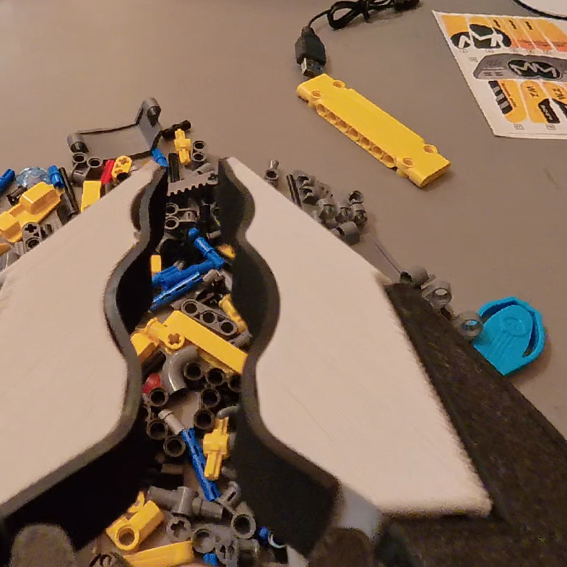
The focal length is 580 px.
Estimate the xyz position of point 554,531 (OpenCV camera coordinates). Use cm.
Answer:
(2.8, 2.5, 6.9)

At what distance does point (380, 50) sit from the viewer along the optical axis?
36.2 centimetres

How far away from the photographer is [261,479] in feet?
0.252

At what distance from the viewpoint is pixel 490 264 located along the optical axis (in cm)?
27.2

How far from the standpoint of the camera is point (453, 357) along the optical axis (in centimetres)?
8.8

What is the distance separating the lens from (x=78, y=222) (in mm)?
106

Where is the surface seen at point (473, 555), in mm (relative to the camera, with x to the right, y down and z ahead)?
(18, 27, 66)

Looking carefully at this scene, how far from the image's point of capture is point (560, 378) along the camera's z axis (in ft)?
0.797

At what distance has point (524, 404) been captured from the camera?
0.083 m

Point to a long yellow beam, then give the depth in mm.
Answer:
[372, 128], 304 mm

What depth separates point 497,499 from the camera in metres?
0.071
